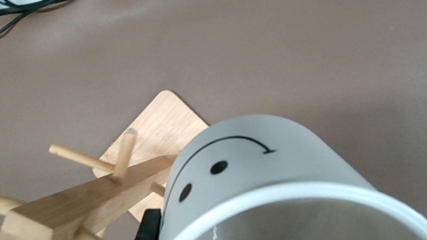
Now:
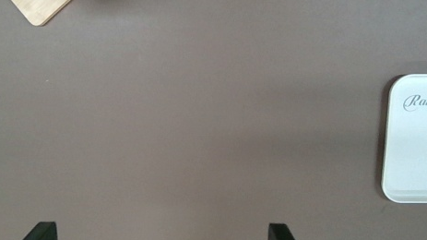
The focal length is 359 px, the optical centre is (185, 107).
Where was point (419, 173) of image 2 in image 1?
out of view
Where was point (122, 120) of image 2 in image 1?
out of view
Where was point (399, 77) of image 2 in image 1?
out of view
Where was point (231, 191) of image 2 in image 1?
out of view
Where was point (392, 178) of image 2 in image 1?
out of view
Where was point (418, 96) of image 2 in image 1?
out of view
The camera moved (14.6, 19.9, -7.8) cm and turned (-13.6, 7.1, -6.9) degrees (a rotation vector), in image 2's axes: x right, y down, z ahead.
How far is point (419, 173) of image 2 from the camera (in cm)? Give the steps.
Same point in image 1: out of view, so can't triangulate
Estimated depth ≈ 60.6 cm
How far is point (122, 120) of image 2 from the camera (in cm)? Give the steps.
Same point in image 1: out of view, so can't triangulate
Estimated depth ≈ 61.4 cm
